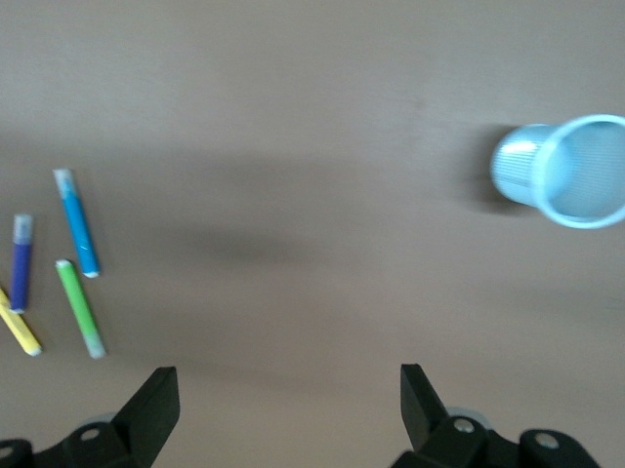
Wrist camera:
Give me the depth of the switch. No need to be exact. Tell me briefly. I can't spot any switch.
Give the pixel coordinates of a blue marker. 78,221
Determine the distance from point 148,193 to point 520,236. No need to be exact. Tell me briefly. Going straight from point 148,193 to point 520,236 covers 16 inches.
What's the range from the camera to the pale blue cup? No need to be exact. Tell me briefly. Looking through the camera, the pale blue cup is about 13 inches away.
